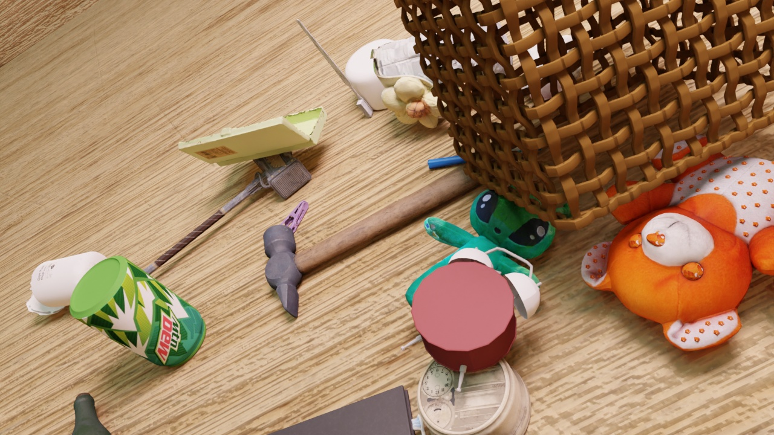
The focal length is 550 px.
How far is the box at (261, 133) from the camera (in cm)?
80.0
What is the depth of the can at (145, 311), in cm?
66.9
